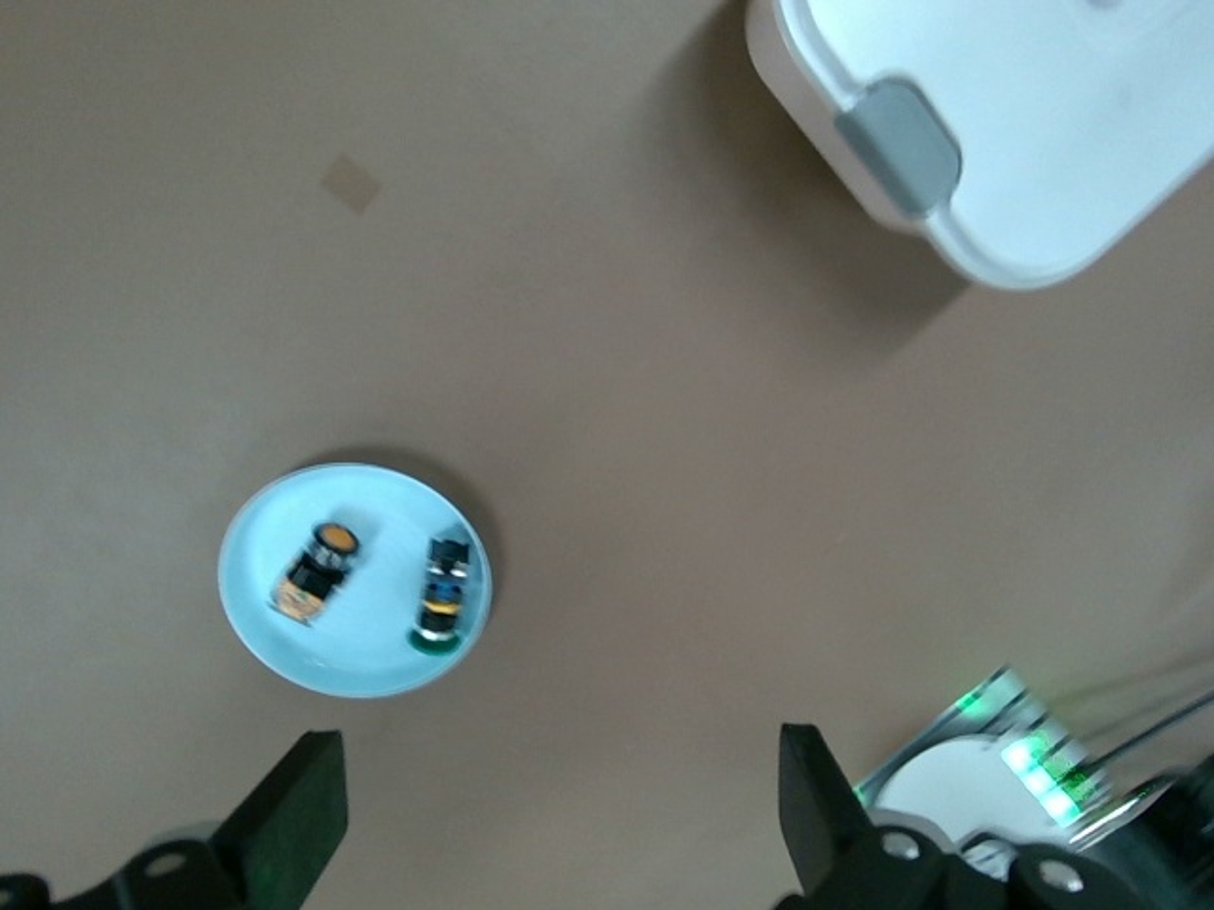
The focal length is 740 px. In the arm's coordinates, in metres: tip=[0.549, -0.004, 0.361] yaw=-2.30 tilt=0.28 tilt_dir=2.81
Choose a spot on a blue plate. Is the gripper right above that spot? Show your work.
Blue plate: at (355, 653)
Going straight down, the gripper lands at: (537, 375)
Error right in the image ≈ -0.151 m
Error up in the image ≈ -0.209 m
Image right, in the arm's axes = (cos(yaw), sin(yaw)) = (cos(-2.30), sin(-2.30)) = (-0.666, -0.746)
Image up, in the arm's axes = (-sin(yaw), cos(yaw)) = (0.746, -0.666)
Move = error right · image right + error up · image up = -0.151 · (-0.666, -0.746) + (-0.209) · (0.746, -0.666) = (-0.055, 0.252) m
New position = tip + move = (0.549, -0.004) + (-0.055, 0.252) = (0.494, 0.248) m
Length of the move = √((-0.055)² + 0.252²) = 0.258 m
Lined up (within 0.02 m)? 0.258 ≥ 0.02, so no
